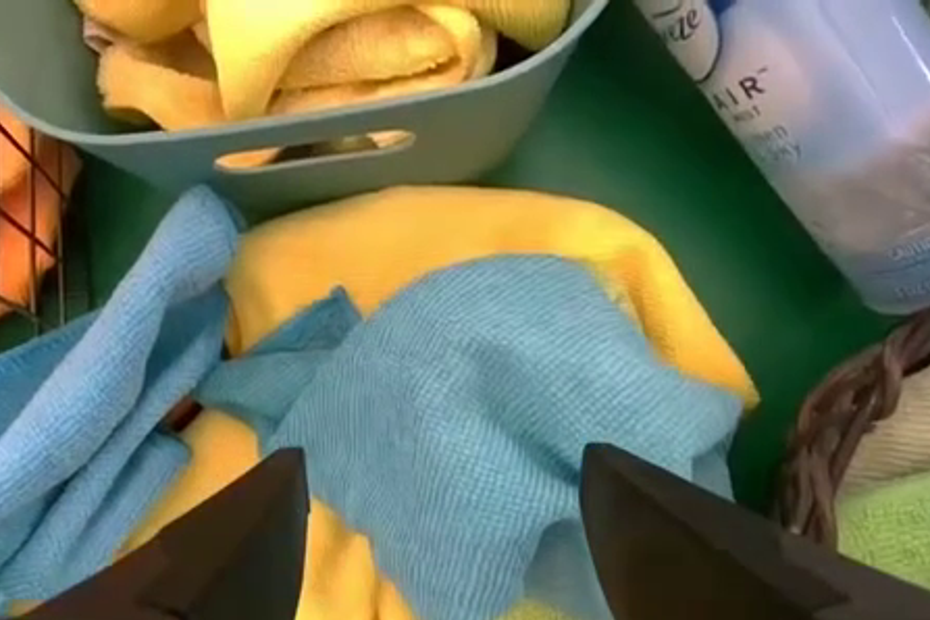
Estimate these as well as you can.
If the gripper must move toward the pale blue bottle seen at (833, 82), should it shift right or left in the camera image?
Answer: right
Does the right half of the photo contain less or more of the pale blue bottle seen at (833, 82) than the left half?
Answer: more
